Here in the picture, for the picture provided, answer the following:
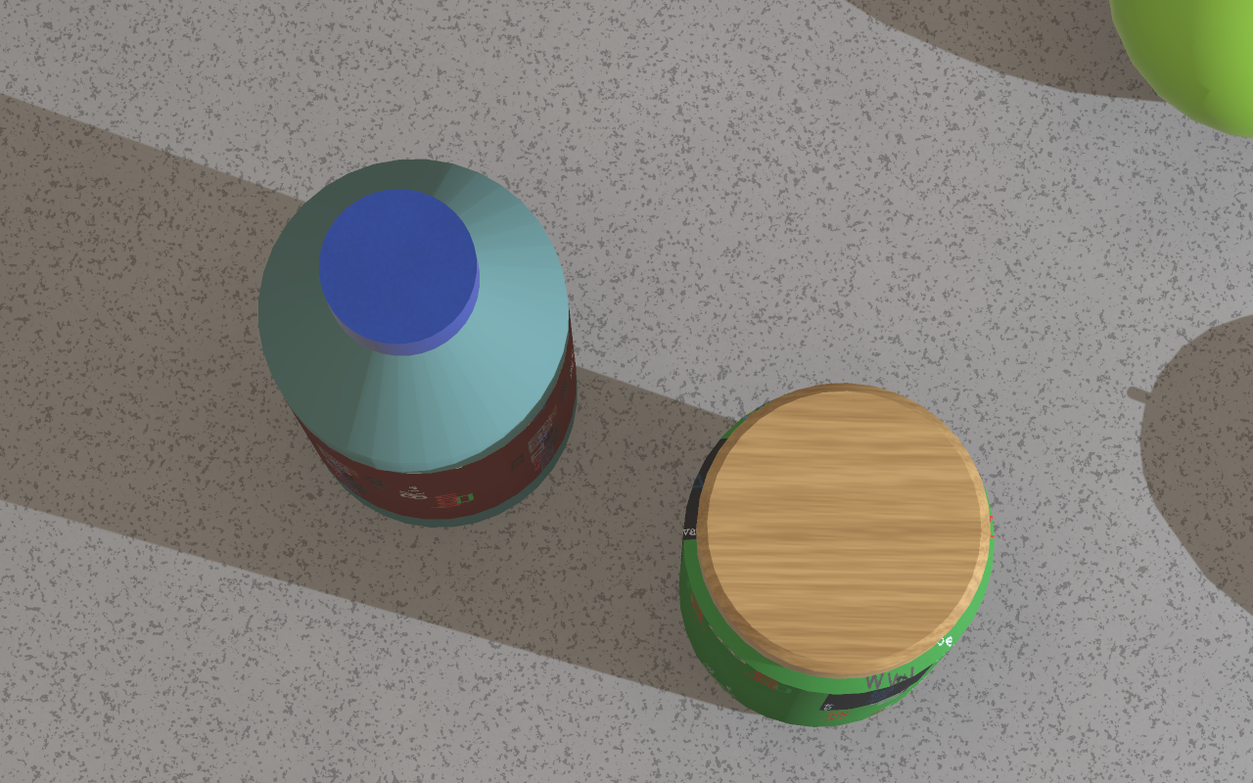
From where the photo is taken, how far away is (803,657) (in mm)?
701

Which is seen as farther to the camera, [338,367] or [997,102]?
[997,102]

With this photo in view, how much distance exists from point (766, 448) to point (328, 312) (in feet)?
0.294

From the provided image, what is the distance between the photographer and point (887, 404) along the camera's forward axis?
708mm

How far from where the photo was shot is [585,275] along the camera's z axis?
2.733 feet

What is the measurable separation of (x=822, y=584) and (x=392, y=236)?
0.108 metres

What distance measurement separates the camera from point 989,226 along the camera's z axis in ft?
2.738

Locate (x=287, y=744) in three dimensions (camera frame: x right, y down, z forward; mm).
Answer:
(-77, 80, 816)

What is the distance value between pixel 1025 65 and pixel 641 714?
0.176 meters

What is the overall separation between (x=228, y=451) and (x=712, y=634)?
5.84 inches

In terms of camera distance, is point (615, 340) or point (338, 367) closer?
point (338, 367)

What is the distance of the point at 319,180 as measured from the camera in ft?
2.746

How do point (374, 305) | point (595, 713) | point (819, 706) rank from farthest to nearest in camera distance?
point (595, 713) > point (819, 706) > point (374, 305)

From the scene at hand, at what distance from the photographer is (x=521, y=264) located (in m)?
0.716

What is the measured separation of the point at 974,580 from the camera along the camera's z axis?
70.3cm

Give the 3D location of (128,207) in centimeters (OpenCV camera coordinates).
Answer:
(-11.5, -4.3, 83.6)

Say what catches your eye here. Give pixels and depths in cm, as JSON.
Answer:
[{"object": "bottle", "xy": [423, 340], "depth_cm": 68.2}]

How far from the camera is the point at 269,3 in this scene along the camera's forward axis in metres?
0.844
